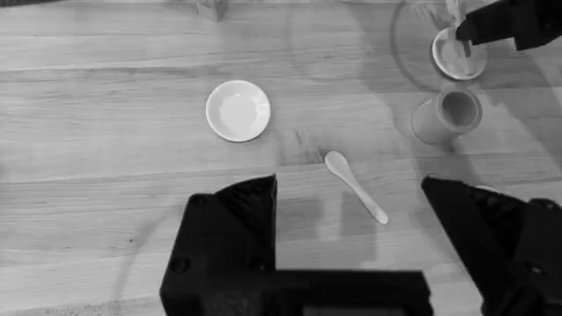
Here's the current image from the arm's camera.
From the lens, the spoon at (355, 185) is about 40 cm away.
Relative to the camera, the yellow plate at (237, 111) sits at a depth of 40 cm.
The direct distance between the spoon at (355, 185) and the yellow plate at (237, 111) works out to 18 cm.
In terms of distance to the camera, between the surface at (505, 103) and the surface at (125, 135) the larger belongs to the surface at (505, 103).
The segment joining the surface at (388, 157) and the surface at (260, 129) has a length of 17 cm.
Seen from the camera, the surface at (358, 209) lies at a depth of 40 cm.
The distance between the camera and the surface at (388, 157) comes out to 42 cm.
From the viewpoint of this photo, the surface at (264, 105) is 40 cm away.
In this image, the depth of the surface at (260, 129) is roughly 40 cm.
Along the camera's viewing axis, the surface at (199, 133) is 40 cm out.
